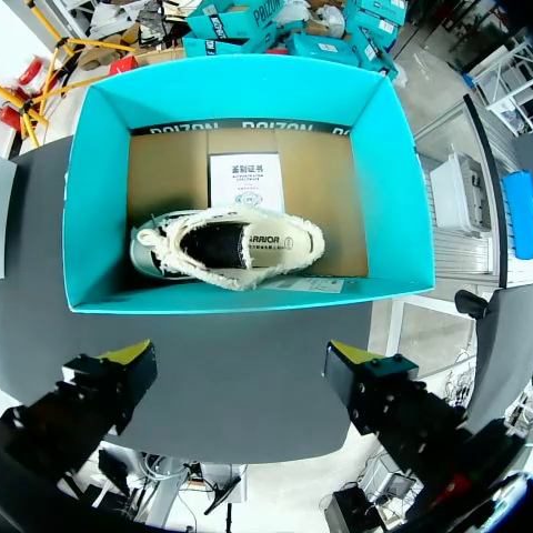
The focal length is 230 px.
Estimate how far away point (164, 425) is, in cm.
35.2
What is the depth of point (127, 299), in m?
0.241
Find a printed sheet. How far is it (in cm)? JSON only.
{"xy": [245, 180], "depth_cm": 34.6}
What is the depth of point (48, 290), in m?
0.346
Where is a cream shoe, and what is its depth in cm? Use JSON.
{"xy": [229, 247], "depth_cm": 26.6}
